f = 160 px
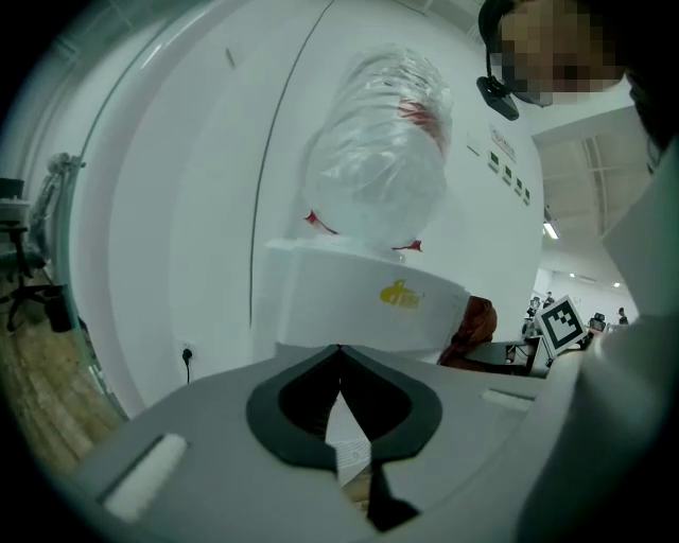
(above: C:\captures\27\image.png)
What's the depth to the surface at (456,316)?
That's 7.9 inches.
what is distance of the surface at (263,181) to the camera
14.8 inches or so.
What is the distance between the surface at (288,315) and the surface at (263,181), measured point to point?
Straight line: 15.4 inches.
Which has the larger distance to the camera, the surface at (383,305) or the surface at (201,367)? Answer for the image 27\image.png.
I think the surface at (201,367).
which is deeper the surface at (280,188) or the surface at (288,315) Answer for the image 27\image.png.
I think the surface at (280,188).
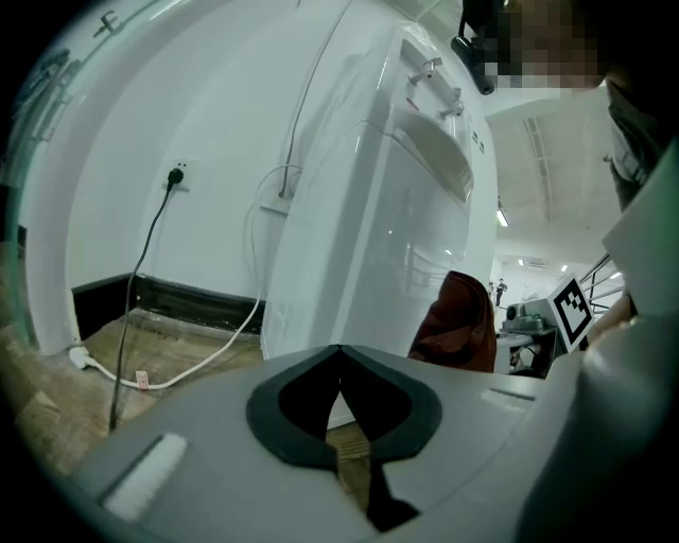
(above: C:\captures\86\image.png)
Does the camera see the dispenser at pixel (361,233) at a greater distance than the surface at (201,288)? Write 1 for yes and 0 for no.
0
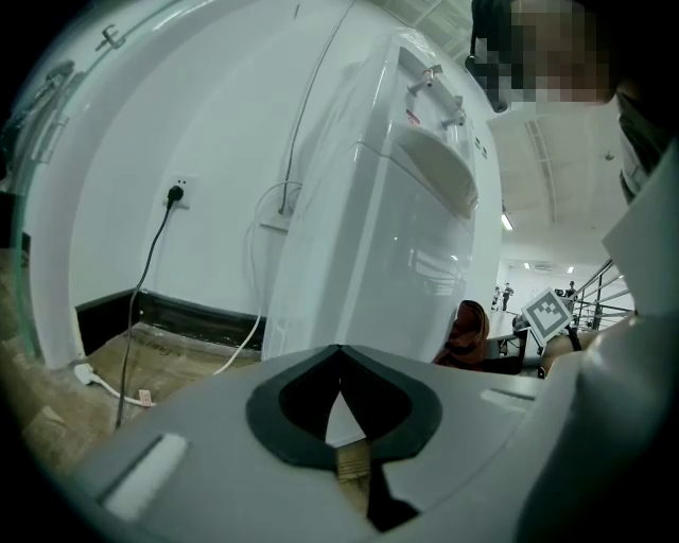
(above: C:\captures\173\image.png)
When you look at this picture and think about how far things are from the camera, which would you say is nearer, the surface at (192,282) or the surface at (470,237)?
The surface at (470,237) is closer to the camera.
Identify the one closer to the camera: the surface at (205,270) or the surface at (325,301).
The surface at (325,301) is closer.
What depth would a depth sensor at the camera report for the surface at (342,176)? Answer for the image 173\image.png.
5.6 inches from the camera.
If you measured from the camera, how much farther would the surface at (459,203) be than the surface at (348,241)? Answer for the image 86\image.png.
About 3.7 inches further away.
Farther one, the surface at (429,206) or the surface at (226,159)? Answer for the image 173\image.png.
It would be the surface at (226,159).
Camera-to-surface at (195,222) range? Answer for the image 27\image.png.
I'd estimate 14.4 inches.
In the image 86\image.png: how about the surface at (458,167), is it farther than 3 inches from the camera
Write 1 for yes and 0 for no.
1
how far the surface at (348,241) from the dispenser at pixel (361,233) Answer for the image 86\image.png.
Just about 0.6 inches.
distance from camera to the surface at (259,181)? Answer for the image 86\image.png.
It's about 14.1 inches away.
